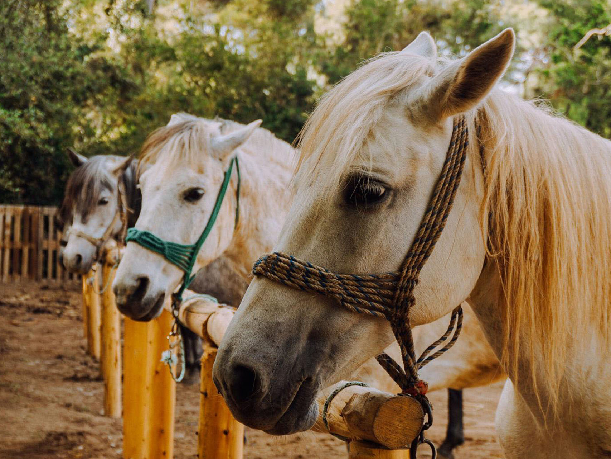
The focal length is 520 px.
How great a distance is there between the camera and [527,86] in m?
14.1

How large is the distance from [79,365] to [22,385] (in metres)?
1.05

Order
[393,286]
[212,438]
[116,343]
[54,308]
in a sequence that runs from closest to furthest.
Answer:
[393,286]
[212,438]
[116,343]
[54,308]

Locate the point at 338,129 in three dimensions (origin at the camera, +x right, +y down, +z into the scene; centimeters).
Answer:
(8, -24, 126)

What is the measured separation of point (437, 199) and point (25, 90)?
914cm

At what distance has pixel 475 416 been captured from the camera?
16.7ft

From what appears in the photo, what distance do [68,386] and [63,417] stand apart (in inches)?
40.3

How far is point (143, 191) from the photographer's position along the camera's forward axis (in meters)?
3.08

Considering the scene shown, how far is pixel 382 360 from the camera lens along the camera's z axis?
134 cm

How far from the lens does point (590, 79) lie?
1113 centimetres

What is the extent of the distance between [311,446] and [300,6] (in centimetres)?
1532

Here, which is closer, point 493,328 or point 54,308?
point 493,328

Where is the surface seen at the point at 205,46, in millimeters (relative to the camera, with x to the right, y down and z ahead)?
(-2596, -4755, 13364)

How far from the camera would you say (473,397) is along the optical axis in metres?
5.83

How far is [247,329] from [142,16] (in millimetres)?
13280

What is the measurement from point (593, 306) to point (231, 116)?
1206 cm

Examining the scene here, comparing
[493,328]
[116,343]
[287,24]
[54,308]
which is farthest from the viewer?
[287,24]

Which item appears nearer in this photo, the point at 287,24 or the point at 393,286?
the point at 393,286

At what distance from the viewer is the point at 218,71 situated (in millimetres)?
13147

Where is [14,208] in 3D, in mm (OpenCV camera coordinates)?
(-6664, -488, 11622)

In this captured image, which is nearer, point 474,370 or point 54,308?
point 474,370

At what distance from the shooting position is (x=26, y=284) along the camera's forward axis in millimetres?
11568

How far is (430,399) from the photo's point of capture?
5275 mm
